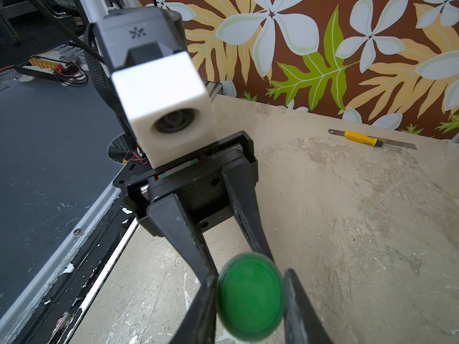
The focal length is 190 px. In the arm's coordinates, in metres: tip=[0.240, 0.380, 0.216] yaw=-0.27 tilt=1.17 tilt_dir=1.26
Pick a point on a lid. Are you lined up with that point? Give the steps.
Lid: pixel (251, 296)
Where the gripper would land if it went straight down: (248, 281)
Error right in the image ≈ 0.001 m
Error up in the image ≈ -0.006 m
Image right, in the arm's axes = (cos(yaw), sin(yaw)) = (cos(-0.27), sin(-0.27)) = (0.964, -0.267)
Image up, in the arm's axes = (-sin(yaw), cos(yaw)) = (0.267, 0.964)
Move = error right * image right + error up * image up = 0.001 * (0.964, -0.267) + (-0.006) * (0.267, 0.964) = (-0.001, -0.006) m
Target = tip + move = (0.240, 0.380) + (-0.001, -0.006) = (0.239, 0.374) m
Distance to move = sqrt((-0.001)^2 + (-0.006)^2) = 0.006 m
Lined up (within 0.02 m)? 0.006 < 0.02, so yes
